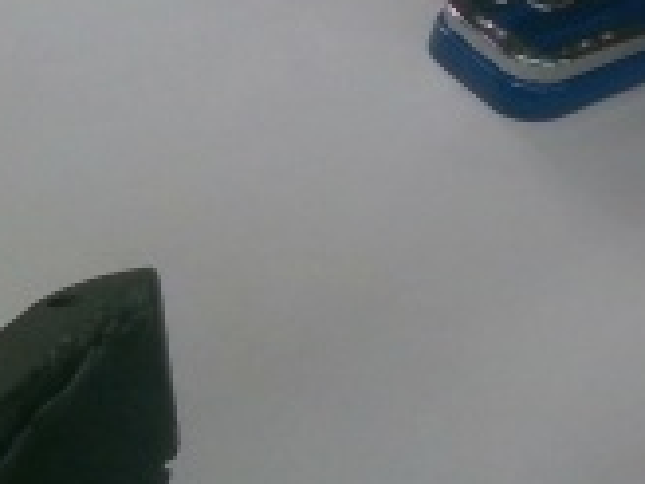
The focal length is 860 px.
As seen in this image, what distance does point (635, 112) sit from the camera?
0.784 ft

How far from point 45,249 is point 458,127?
111 mm

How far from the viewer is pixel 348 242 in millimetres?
210

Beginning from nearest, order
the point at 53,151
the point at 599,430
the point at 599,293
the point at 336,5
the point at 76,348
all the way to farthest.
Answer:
the point at 76,348, the point at 599,430, the point at 599,293, the point at 53,151, the point at 336,5

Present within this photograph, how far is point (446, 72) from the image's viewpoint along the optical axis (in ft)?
0.849

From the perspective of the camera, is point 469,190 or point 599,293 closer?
point 599,293

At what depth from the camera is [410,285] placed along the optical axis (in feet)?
0.649

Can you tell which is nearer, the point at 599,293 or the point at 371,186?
the point at 599,293

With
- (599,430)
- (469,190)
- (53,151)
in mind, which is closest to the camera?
(599,430)

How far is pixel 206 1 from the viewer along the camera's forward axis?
0.978 feet

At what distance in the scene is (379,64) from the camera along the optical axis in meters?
0.265

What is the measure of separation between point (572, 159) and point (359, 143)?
5.8 centimetres

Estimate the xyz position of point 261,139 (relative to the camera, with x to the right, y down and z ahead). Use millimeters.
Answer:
(-15, -28, 242)

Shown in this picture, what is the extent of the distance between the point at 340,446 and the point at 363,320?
0.033 metres

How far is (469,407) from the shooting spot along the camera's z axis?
173 millimetres

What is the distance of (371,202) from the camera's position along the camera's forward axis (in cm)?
22.0

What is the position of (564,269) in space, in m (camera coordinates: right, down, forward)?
(0.058, 0.007, 0.198)

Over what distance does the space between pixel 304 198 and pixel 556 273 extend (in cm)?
6.7

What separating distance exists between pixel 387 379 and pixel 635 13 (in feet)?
0.473

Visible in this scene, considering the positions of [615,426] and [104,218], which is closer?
[615,426]

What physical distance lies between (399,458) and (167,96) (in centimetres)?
13.9

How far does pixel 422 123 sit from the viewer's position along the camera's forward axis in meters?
0.242

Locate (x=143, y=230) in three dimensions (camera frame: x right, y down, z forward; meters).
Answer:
(-0.042, -0.003, 0.219)
